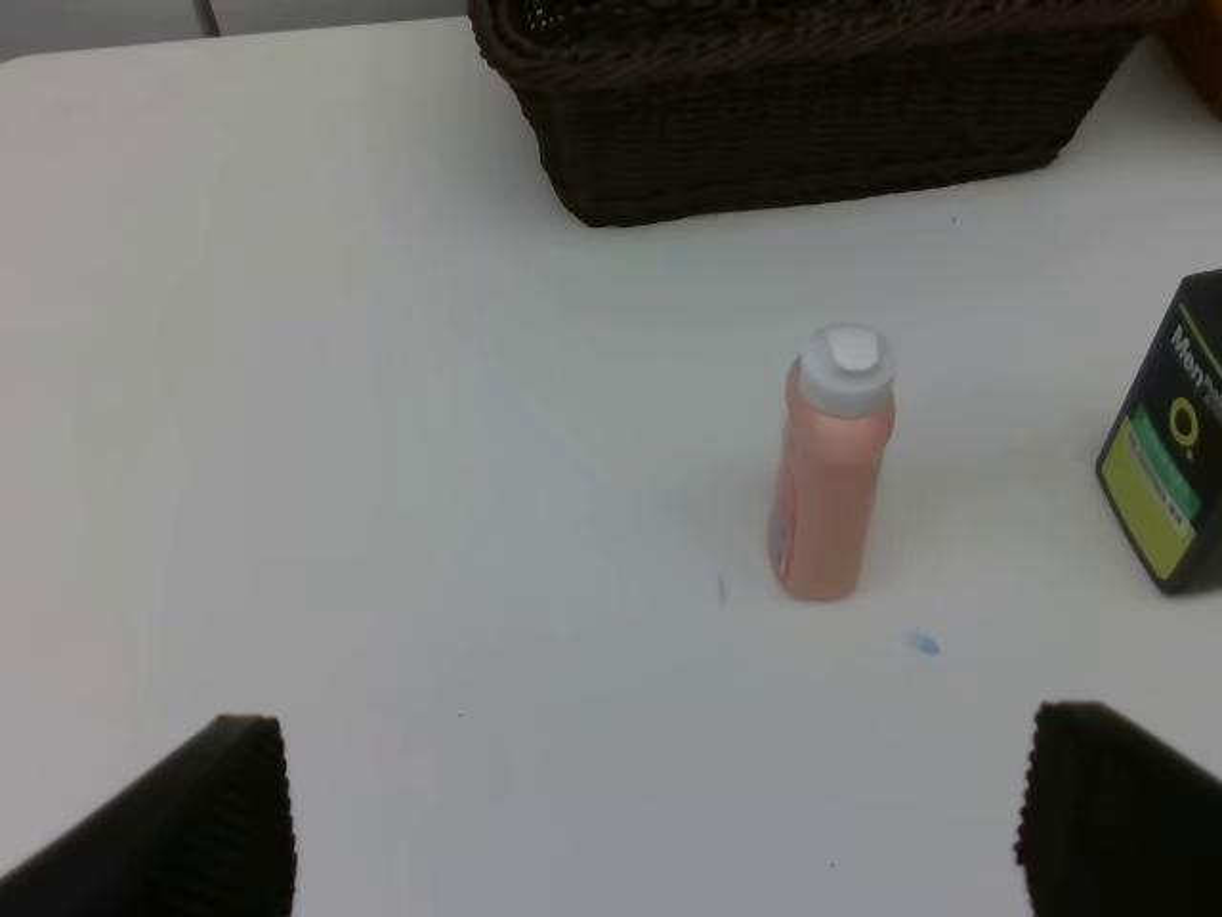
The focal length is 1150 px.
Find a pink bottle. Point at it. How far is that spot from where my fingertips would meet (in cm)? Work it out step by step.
Where the fingertips would meet: at (653, 748), depth ≈ 12.4 cm
Pink bottle: at (835, 469), depth ≈ 35.8 cm
Ahead = object depth - fingertip depth = 35.8 - 12.4 = 23.4 cm
Right of the fingertips ≈ 6.3 cm
Down from the fingertips ≈ -2.9 cm
Straight-line distance = √(ahead² + right² + down²) = √(23.4² + 6.3² + (-2.9)²) = 24.4 cm
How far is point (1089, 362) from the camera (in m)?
0.50
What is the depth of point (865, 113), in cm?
52.4
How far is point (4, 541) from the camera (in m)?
0.46
